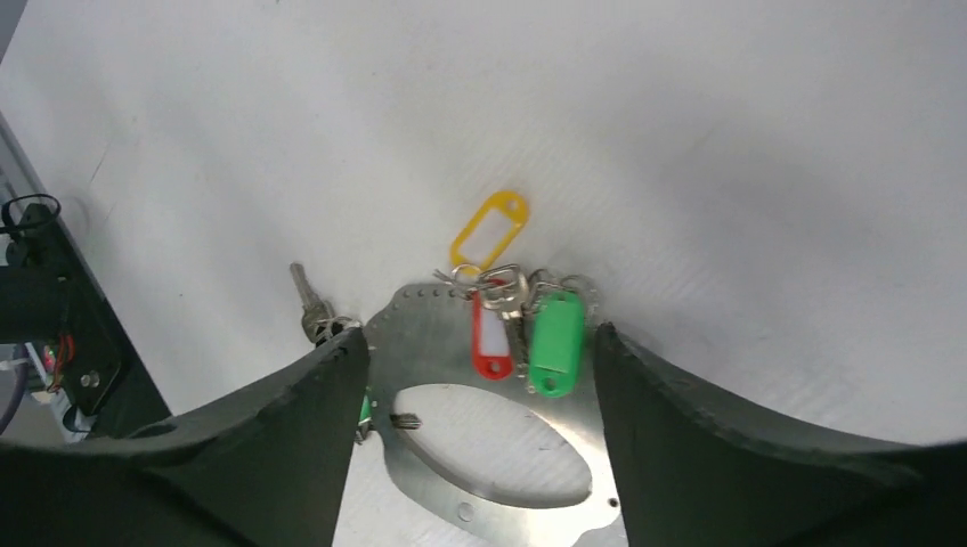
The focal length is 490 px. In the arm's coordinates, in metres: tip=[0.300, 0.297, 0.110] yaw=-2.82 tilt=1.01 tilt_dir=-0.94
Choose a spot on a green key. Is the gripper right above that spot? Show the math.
Green key: at (555, 344)
Going straight down, the gripper lands at: (563, 325)
Gap right in the picture ≈ -0.004 m
Gap up in the picture ≈ -0.008 m
Picture right, in the arm's axes = (cos(yaw), sin(yaw)) = (cos(-2.82), sin(-2.82)) = (-0.949, -0.316)
Picture up, in the arm's axes = (-sin(yaw), cos(yaw)) = (0.316, -0.949)
Move = gap right * picture right + gap up * picture up = -0.004 * (-0.949, -0.316) + (-0.008) * (0.316, -0.949) = (0.001, 0.009) m
Target = tip + move = (0.300, 0.297) + (0.001, 0.009) = (0.301, 0.306) m
Length of the move = sqrt(0.001^2 + 0.009^2) = 0.009 m
Lined up (within 0.02 m)? 0.009 < 0.02, so yes
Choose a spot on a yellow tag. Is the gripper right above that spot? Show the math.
Yellow tag: at (498, 221)
Going straight down, the gripper lands at: (563, 325)
Gap right in the picture ≈ -0.034 m
Gap up in the picture ≈ 0.052 m
Picture right, in the arm's axes = (cos(yaw), sin(yaw)) = (cos(-2.82), sin(-2.82)) = (-0.949, -0.316)
Picture up, in the arm's axes = (-sin(yaw), cos(yaw)) = (0.316, -0.949)
Move = gap right * picture right + gap up * picture up = -0.034 * (-0.949, -0.316) + 0.052 * (0.316, -0.949) = (0.049, -0.039) m
Target = tip + move = (0.300, 0.297) + (0.049, -0.039) = (0.349, 0.258) m
Length of the move = sqrt(0.049^2 + (-0.039)^2) = 0.063 m
Lined up (within 0.02 m)? 0.063 >= 0.02, so no
